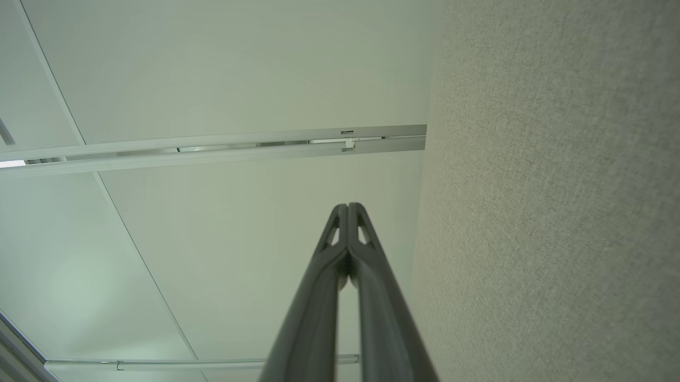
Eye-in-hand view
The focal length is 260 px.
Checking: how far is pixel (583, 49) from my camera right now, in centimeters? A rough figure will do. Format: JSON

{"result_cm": 12}

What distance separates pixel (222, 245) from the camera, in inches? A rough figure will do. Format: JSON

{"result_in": 31}

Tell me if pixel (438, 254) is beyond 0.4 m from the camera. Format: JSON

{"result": false}

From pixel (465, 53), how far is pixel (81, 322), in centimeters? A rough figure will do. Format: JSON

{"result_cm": 137}

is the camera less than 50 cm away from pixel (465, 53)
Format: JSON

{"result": true}

